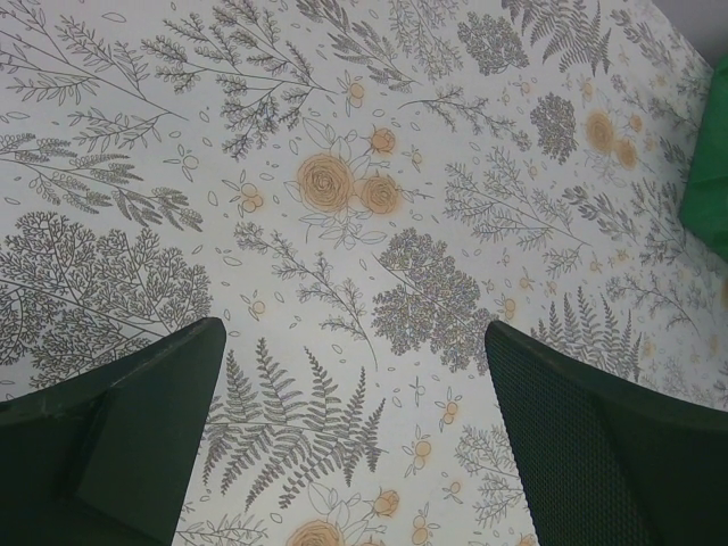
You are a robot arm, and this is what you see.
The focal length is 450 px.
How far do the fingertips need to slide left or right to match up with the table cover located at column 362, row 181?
Right 0.2 inches.
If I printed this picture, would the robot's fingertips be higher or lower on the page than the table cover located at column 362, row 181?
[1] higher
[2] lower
[2] lower
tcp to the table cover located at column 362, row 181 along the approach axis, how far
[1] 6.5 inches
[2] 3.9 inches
[1] 6.5 inches
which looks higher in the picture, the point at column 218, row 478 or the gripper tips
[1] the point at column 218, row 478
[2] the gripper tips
[2] the gripper tips
